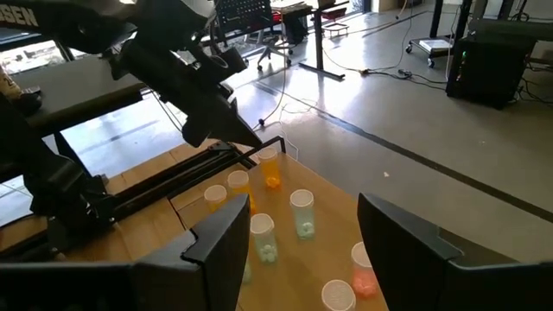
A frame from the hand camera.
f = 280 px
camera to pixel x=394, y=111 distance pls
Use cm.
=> 240.1
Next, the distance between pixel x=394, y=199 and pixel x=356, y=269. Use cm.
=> 150.8
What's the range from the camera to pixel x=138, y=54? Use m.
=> 0.351
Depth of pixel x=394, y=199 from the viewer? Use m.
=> 1.636
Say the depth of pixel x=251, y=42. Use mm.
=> 3655
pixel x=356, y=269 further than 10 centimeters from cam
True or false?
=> True
